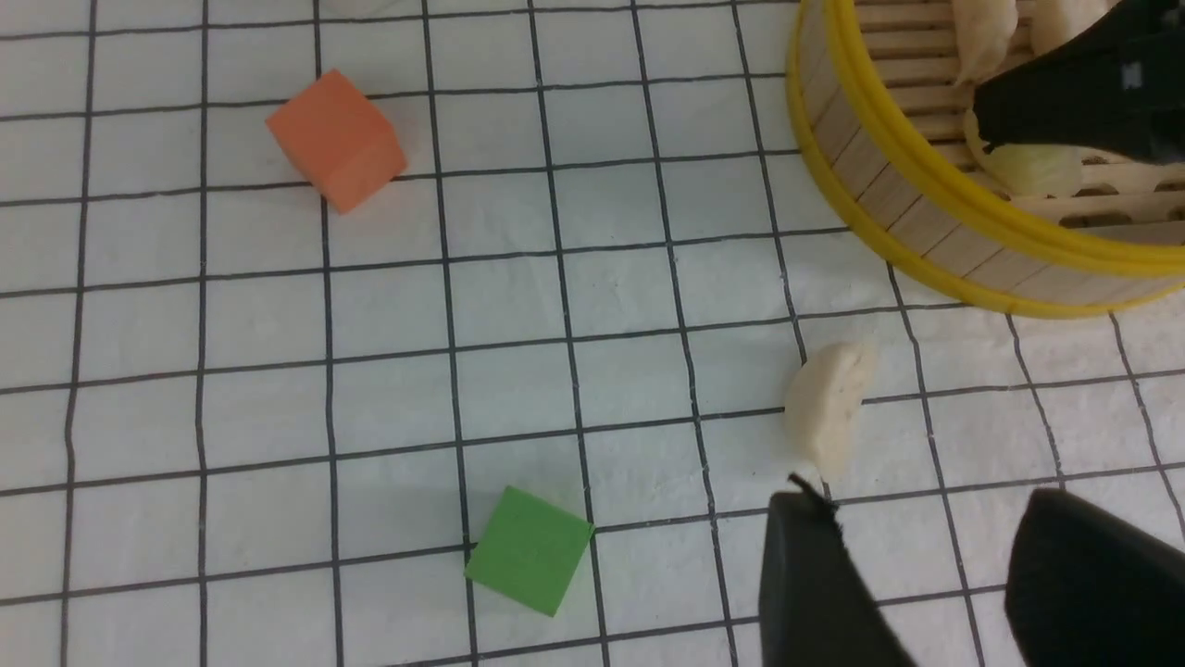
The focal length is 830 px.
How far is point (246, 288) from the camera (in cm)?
34.6
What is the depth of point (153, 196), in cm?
35.4
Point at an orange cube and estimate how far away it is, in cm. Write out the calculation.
Pixel: (334, 139)
Opposite edges: (301, 92), (378, 190)
Apparent size = sqrt((378 - 301)**2 + (190 - 92)**2) = 125 px
Physical size ~ 4.9 cm
Distance from the camera = focal length * physical size / apparent size = 830 * 4.9 / 125 = 32.5 cm
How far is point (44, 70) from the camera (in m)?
0.368
